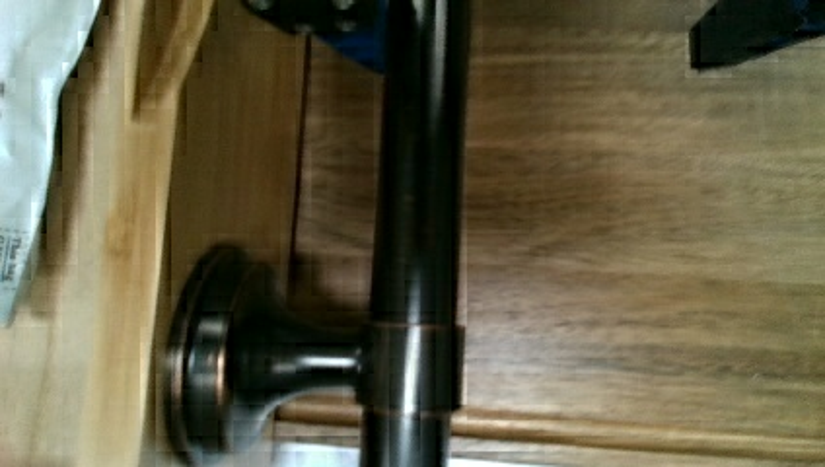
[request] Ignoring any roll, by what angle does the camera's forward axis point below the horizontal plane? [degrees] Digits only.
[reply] 84
